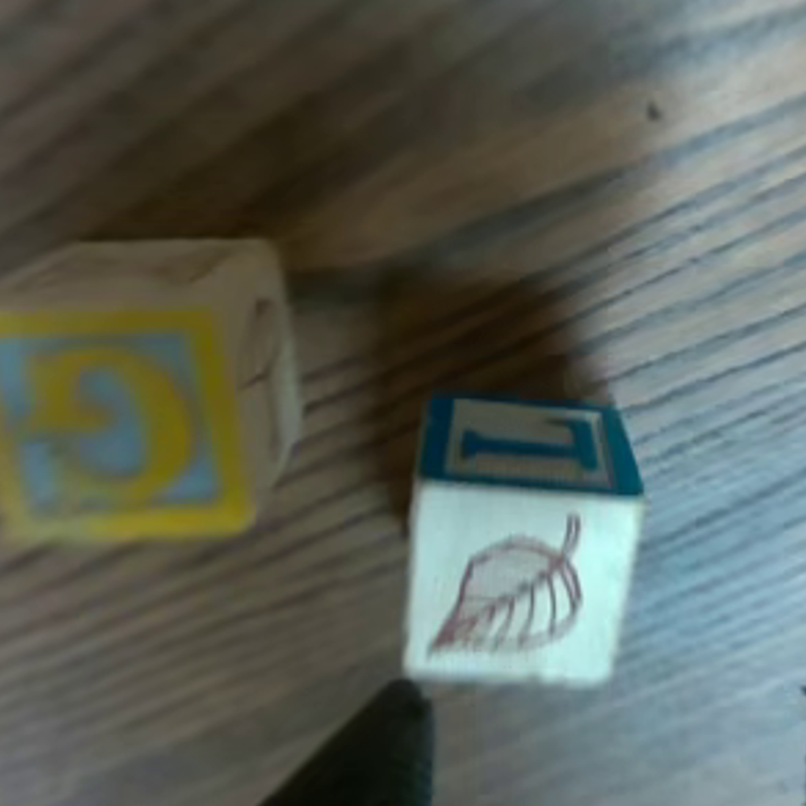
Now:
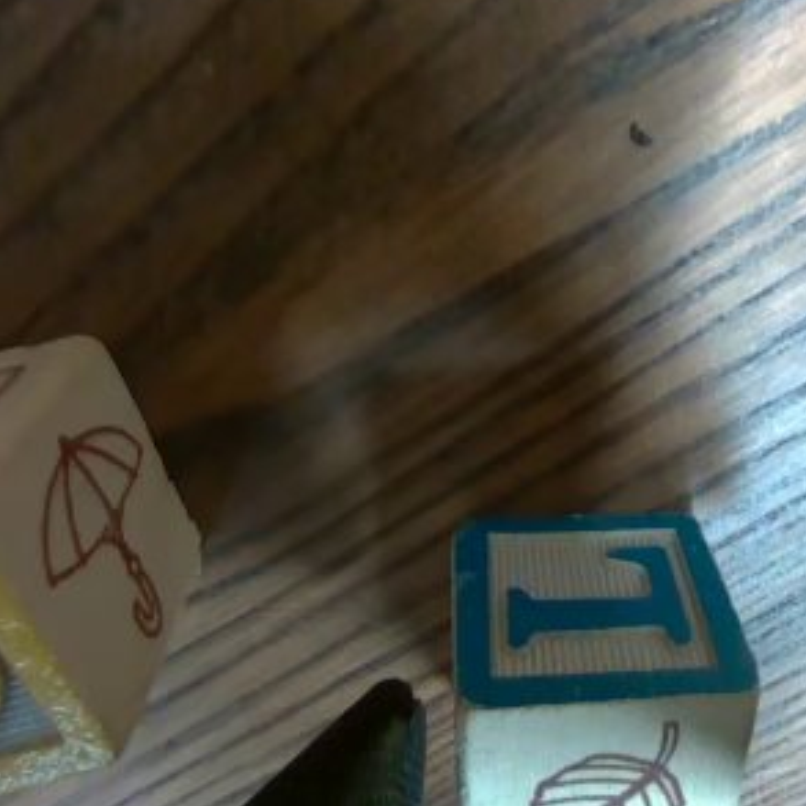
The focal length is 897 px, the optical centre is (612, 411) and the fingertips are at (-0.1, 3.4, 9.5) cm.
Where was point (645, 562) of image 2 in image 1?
[571, 427]
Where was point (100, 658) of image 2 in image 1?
[246, 457]
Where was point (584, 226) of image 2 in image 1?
[603, 172]
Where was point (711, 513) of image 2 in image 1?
[668, 421]
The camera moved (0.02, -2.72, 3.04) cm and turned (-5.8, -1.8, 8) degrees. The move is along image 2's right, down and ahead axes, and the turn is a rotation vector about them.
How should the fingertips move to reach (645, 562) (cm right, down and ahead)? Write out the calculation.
Same point in image 1: (571, 427)
Lens distortion: small
Corrected for the turn = (571, 427) rotated by (5.8, 1.8, -8) degrees = (595, 340)
Shift in y = 340 - 562 = -222 px
Pixels from centre = 340 - 411 = -71 px
Depth = (focal length * move down - pixels from centre * move ahead) / shift = (897 * (-2.72) - (-71) * 3.04) / (-222) = (-2439.84 - (-215.84)) / (-222) = -2224 / (-222) = 10.0 cm
Right of the camera = (x - centre x) * depth / focal length = (645 - 612) * 10.0 / 897 = 0.4 cm
Down from the camera = (y - centre y) * depth / focal length = (562 - 411) * 10.0 / 897 = 1.7 cm
Offset = (right, down, depth) - fingertips = (0.4, 1.7, 10.0) - (-0.1, 3.4, 9.5) = (0.5, -1.7, 0.5) cm
Is that point where the fingertips would close? maybe
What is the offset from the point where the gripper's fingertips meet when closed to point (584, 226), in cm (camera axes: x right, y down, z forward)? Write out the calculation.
Same point in image 1: (603, 172)
Lens distortion: small
Corrected for the turn = (603, 172) rotated by (5.8, 1.8, -8) degrees = (591, 74)
Shift in y = 74 - 226 = -152 px
Pixels from centre = 74 - 411 = -337 px
Depth = (focal length * move down - pixels from centre * move ahead) / shift = (897 * (-2.72) - (-337) * 3.04) / (-152) = (-2439.84 - (-1024.48)) / (-152) = -1415.36 / (-152) = 9.3 cm
Right of the camera = (x - centre x) * depth / focal length = (584 - 612) * 9.3 / 897 = -0.3 cm
Down from the camera = (y - centre y) * depth / focal length = (226 - 411) * 9.3 / 897 = -1.9 cm
Offset = (right, down, depth) - fingertips = (-0.3, -1.9, 9.3) - (-0.1, 3.4, 9.5) = (-0.2, -5.3, -0.2) cm
Is that point where the fingertips would close? no
